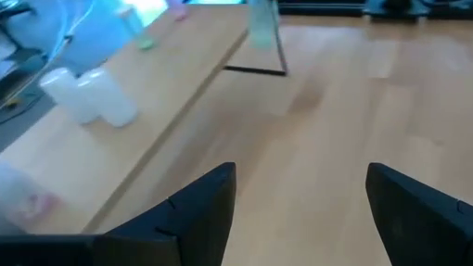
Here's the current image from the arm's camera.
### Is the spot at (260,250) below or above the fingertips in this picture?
below

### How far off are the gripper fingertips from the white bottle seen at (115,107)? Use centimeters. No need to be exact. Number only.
28

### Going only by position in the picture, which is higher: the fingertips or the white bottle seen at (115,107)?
the white bottle seen at (115,107)

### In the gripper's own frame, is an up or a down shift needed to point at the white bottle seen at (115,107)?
down

